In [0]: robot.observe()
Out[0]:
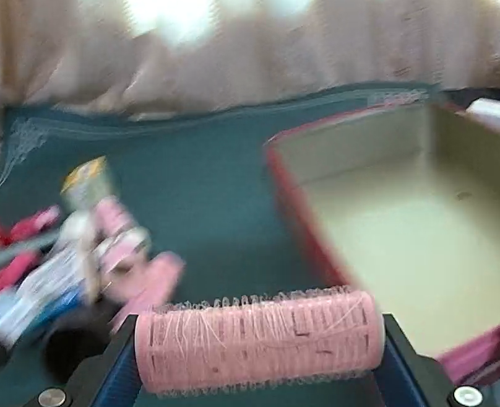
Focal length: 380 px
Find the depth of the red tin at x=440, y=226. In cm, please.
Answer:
26.4 centimeters
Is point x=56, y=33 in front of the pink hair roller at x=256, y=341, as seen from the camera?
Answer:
No
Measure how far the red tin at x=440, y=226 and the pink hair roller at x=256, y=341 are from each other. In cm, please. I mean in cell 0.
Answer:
22.2 centimeters
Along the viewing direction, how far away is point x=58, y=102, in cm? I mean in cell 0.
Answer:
62.7 centimeters
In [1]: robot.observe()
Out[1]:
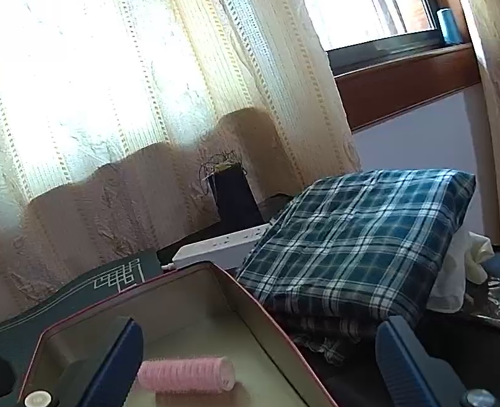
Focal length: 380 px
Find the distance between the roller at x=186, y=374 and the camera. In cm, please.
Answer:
24.1 centimeters
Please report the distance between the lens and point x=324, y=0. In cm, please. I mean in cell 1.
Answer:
87.7 centimeters
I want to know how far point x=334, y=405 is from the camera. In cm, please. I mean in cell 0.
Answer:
17.4 centimeters
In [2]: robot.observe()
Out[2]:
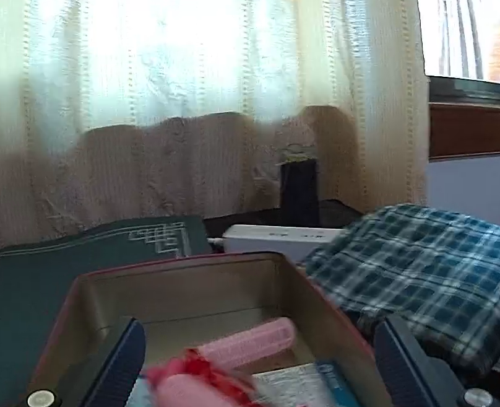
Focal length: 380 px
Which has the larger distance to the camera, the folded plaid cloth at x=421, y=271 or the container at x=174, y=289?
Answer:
The container
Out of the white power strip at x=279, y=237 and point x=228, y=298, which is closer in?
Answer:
Point x=228, y=298
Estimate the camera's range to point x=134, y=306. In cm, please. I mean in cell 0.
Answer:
23.4 centimeters
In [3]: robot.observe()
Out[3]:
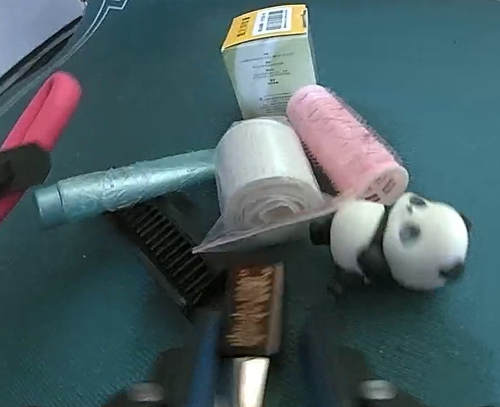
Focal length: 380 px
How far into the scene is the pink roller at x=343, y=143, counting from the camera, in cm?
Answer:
15.2 centimeters
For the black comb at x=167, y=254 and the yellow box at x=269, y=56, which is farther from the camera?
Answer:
The yellow box
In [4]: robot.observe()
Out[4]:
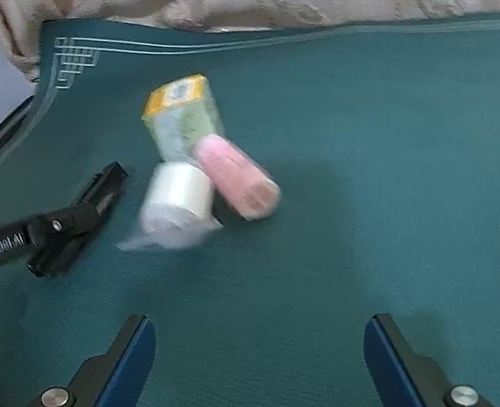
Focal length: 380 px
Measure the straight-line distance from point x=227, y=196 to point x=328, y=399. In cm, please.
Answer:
12.7 centimeters
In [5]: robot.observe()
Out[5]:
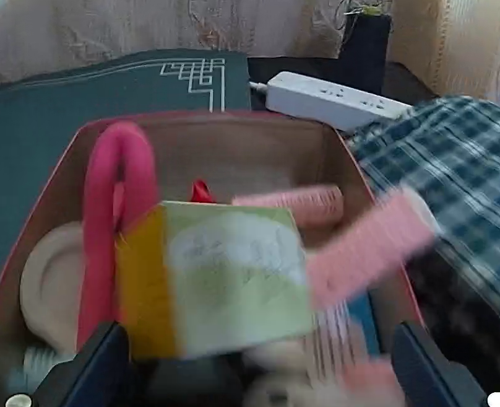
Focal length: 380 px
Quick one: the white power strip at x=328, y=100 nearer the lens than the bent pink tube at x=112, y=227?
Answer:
No
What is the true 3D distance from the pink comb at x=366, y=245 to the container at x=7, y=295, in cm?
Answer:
16.2 centimeters
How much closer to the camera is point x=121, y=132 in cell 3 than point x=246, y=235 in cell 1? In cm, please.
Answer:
20.8 centimeters
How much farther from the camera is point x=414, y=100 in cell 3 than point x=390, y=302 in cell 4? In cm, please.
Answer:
3.7 centimeters
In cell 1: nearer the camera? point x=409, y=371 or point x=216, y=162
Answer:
Point x=409, y=371
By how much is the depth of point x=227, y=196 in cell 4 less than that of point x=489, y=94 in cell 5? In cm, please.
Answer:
17.2 centimeters
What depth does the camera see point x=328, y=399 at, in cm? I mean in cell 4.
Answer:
13.7 centimeters
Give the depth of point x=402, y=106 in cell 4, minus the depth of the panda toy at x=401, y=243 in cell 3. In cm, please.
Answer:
15.9 centimeters
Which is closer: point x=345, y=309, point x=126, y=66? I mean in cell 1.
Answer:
Point x=345, y=309
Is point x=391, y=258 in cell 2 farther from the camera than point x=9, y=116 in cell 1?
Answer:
No
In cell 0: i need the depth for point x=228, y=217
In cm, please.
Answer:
34.6 centimeters
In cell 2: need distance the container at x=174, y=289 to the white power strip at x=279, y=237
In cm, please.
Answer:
16.2 centimeters
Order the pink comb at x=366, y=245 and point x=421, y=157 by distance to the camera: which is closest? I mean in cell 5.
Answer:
The pink comb at x=366, y=245
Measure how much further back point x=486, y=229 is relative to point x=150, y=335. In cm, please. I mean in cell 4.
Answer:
6.4 centimeters
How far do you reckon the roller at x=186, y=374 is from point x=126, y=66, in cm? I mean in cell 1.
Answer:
47.2 centimeters
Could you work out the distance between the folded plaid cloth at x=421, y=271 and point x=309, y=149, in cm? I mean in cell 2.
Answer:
37.8 centimeters
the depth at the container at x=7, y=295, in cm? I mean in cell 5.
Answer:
14.8 centimeters
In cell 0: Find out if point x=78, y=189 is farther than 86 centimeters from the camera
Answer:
No
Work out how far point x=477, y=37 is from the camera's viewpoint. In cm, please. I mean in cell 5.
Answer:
36.6 centimeters
